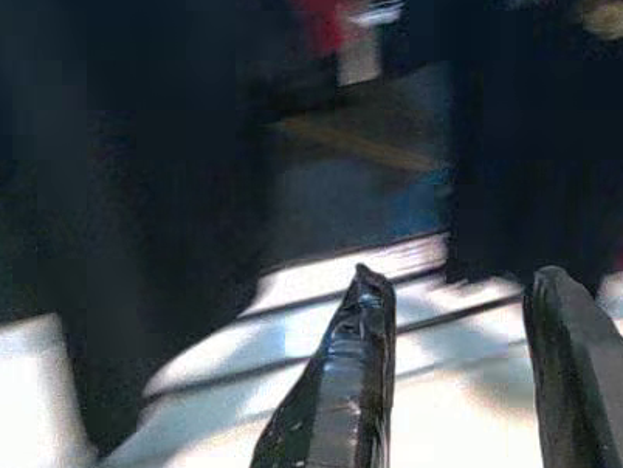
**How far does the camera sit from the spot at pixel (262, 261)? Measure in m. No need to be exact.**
0.83 m

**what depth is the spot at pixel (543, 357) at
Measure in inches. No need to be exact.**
3 in

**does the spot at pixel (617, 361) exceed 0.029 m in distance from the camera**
yes

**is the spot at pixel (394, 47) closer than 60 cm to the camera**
no

